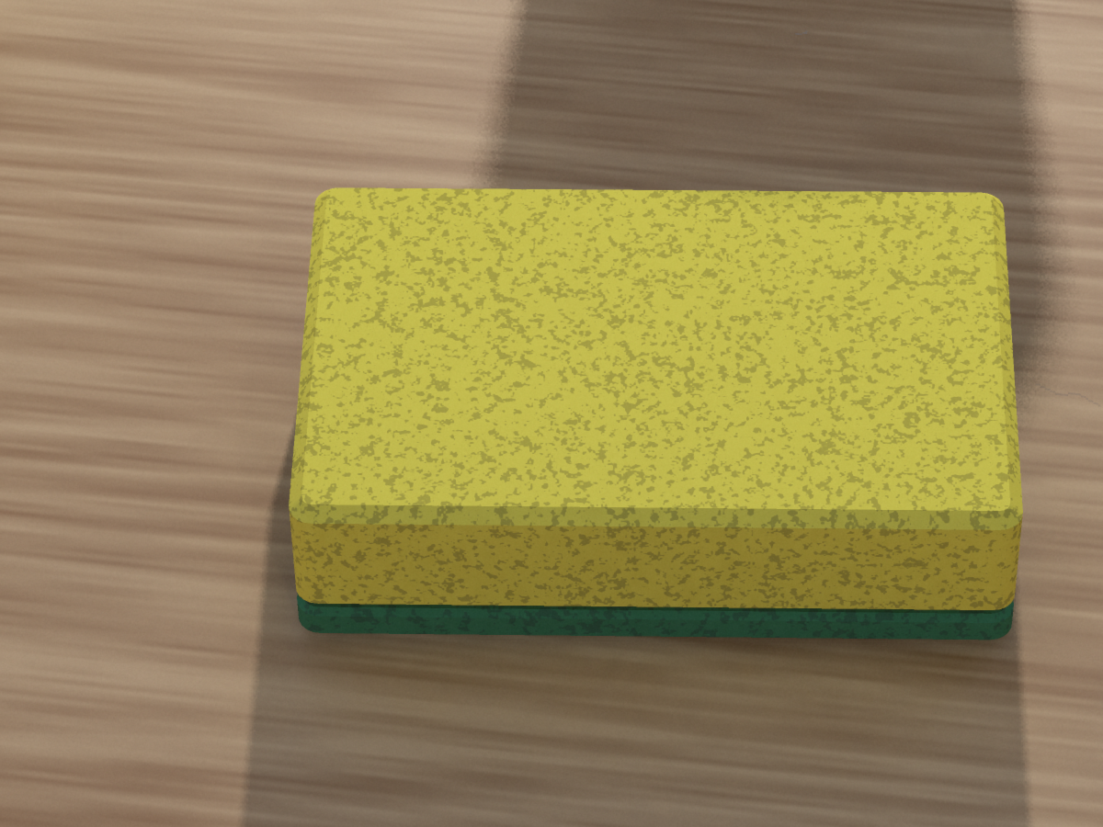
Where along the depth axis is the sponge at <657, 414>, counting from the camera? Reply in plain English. That's 66.3 cm.
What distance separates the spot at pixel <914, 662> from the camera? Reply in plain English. About 66.7 cm.
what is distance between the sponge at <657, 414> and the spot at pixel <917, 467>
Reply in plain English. Somewhere around 4.0 cm.
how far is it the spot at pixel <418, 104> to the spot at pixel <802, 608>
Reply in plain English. That's roughly 13.3 cm.
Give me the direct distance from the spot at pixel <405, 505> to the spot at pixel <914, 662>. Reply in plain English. Looks like 8.2 cm.
